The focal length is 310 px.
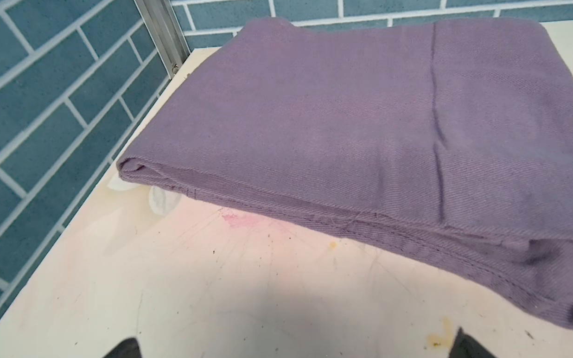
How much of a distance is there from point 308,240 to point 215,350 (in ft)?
0.259

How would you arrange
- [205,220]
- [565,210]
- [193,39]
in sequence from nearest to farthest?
[565,210] < [205,220] < [193,39]

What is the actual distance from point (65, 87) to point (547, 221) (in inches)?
16.38

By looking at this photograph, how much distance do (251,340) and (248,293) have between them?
0.98 inches

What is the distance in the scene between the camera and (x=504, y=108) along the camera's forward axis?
0.770 ft

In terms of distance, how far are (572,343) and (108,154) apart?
43.2cm

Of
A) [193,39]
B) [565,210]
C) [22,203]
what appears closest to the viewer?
[565,210]

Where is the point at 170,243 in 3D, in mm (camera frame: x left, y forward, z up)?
(83, 232, -43)

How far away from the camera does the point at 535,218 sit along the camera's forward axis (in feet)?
0.551

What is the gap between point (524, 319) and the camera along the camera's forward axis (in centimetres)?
16.0

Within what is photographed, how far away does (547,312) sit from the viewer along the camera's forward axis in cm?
15.9

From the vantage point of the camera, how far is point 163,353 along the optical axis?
18.6cm

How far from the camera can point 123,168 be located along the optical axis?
0.260 metres

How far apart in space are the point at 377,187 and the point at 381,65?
159mm

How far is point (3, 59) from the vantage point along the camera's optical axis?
268mm

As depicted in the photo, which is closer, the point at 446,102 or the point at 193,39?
the point at 446,102

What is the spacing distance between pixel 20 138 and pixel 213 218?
20.0 centimetres

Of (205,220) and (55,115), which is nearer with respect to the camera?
(205,220)

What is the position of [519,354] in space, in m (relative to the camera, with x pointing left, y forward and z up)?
(-0.114, 0.152, -0.079)

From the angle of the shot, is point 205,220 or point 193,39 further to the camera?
point 193,39

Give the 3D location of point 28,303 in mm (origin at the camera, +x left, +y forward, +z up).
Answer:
(175, 224, -78)

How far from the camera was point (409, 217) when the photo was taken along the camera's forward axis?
18.8 cm

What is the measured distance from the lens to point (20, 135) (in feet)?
0.939
